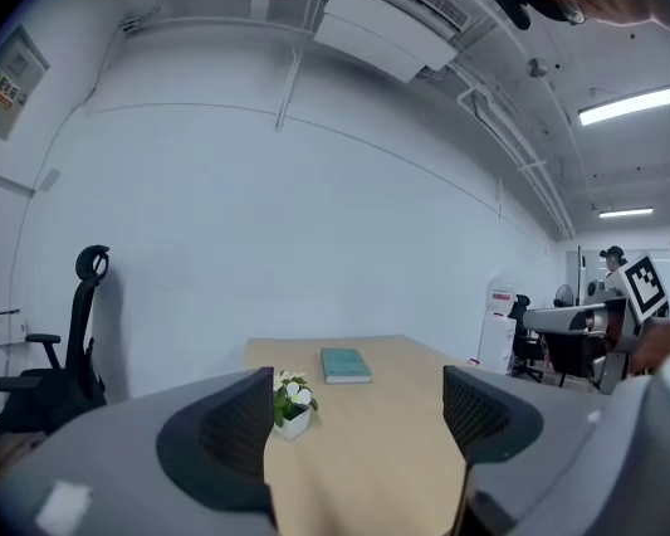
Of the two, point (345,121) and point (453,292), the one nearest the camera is point (345,121).
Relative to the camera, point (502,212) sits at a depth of 6.0 feet.
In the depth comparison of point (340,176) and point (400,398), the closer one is point (400,398).
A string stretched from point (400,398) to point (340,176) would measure 3.9 feet.
